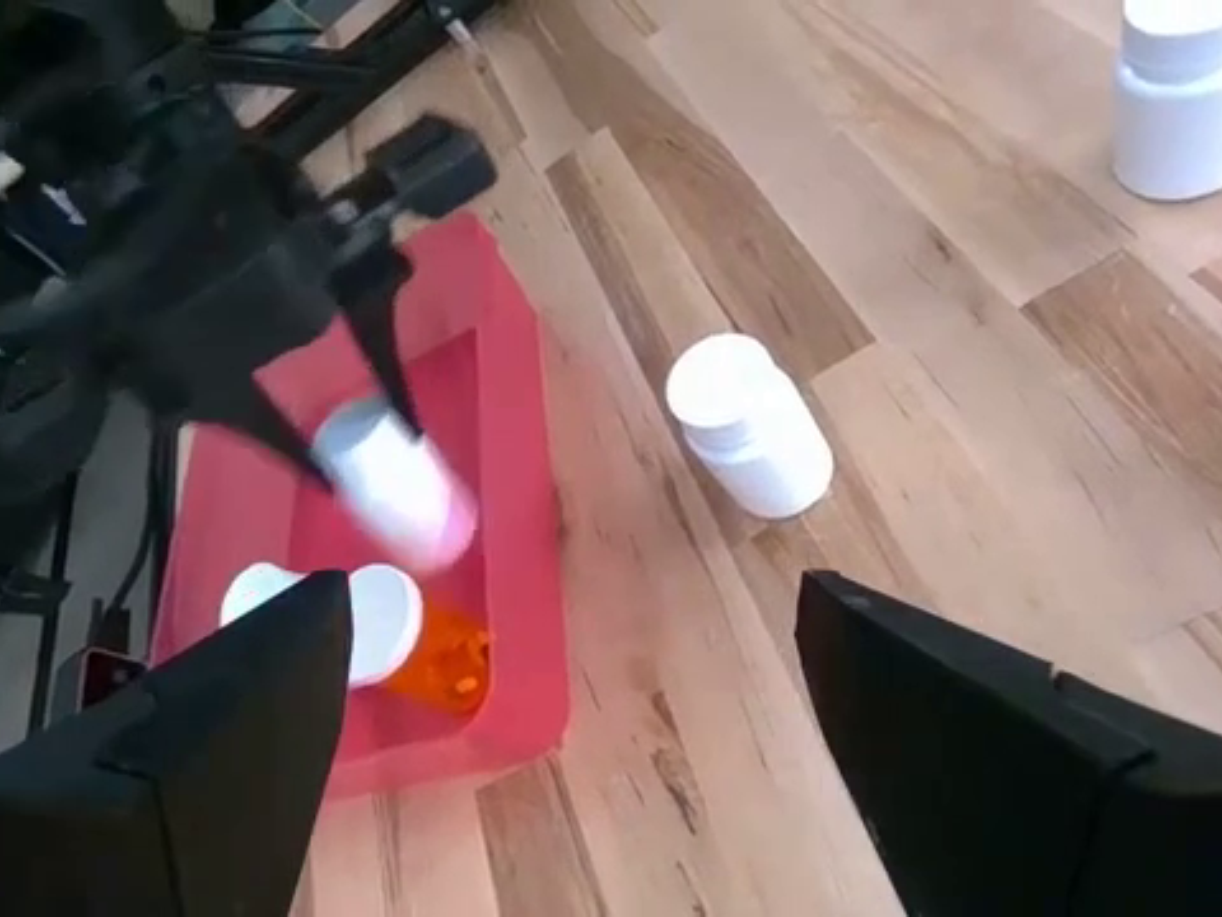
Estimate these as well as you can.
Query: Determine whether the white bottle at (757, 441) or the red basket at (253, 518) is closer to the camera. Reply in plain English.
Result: Of the red basket at (253, 518) and the white bottle at (757, 441), the one nearer the lens is the white bottle.
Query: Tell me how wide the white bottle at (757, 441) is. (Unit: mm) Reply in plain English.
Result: The true width of the white bottle at (757, 441) is 38 mm.
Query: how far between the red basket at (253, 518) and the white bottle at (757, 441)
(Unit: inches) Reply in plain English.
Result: As the crow flies, the red basket at (253, 518) to the white bottle at (757, 441) is 11.2 in.
